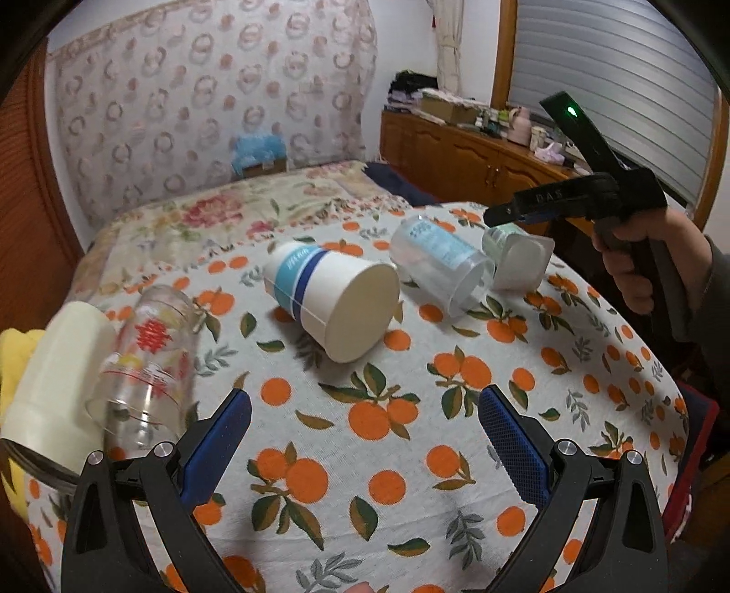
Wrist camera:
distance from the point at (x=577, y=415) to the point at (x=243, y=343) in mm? 272 mm
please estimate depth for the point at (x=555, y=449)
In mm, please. 61 mm
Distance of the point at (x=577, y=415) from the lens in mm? 165 mm
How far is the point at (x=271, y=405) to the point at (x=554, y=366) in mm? 225 mm
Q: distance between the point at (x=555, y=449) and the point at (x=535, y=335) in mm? 189 mm
